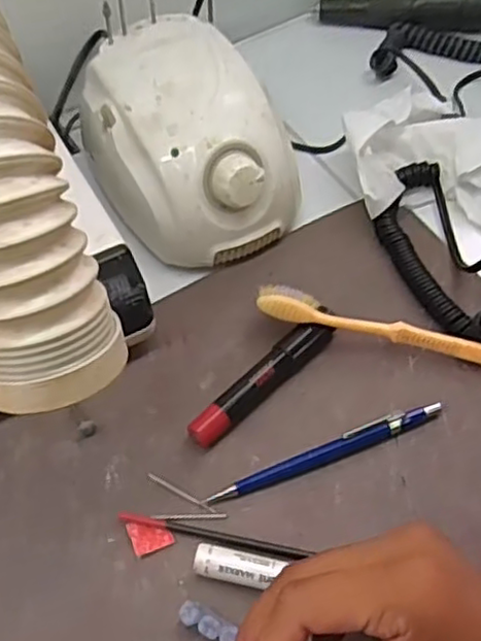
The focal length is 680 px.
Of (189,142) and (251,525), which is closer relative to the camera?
(251,525)

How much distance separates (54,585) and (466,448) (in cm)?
22.8

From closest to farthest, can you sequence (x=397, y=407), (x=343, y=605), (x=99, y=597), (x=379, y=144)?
1. (x=343, y=605)
2. (x=99, y=597)
3. (x=397, y=407)
4. (x=379, y=144)

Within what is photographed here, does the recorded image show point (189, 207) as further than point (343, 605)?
Yes

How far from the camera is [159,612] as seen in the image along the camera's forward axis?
0.314m

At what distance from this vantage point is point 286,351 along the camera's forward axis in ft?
1.272

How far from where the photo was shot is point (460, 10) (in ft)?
1.825

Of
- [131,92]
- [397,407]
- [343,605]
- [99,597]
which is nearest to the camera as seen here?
[343,605]

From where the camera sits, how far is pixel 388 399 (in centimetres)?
38.4

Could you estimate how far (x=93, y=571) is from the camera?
1.079 feet

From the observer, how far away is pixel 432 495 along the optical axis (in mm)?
348

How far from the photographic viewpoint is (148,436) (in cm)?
37.1

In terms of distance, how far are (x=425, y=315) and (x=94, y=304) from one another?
225 millimetres

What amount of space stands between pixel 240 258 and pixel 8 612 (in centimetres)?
24.9

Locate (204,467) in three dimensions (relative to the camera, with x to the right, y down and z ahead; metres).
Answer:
(-0.019, 0.079, 0.359)

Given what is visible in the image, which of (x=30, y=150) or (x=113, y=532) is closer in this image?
(x=30, y=150)

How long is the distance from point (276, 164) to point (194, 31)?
0.096 m

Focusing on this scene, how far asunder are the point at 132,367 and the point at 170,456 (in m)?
0.063

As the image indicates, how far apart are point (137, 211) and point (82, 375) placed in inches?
7.66

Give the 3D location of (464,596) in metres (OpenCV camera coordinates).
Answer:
(0.076, 0.093, 0.219)

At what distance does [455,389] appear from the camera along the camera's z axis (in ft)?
1.263

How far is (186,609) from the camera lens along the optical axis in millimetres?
302

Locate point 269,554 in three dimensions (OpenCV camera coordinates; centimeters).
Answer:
(1.4, 11.4, 31.9)
